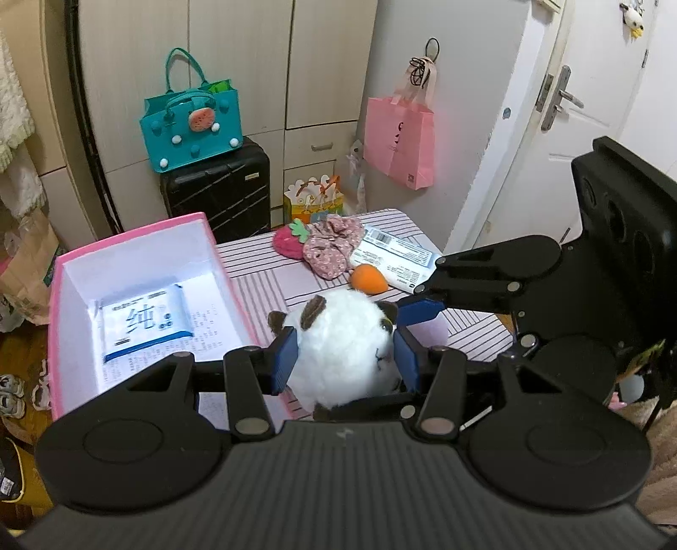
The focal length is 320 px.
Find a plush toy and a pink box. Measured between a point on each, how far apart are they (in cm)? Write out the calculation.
Plush toy: pixel (343, 339), depth ≈ 15.2 cm
Pink box: pixel (127, 237), depth ≈ 31.4 cm
Gap across the image ≈ 26.5 cm
Depth gap = 31.4 - 15.2 = 16.2 cm
Distance = √(gap across the image² + depth gap²) = √(26.5² + 16.2²) = 31.1 cm
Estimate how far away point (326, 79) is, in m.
1.077
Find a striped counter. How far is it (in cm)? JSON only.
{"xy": [271, 271], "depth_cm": 45.3}
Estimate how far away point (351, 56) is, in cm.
105.0
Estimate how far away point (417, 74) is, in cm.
87.5
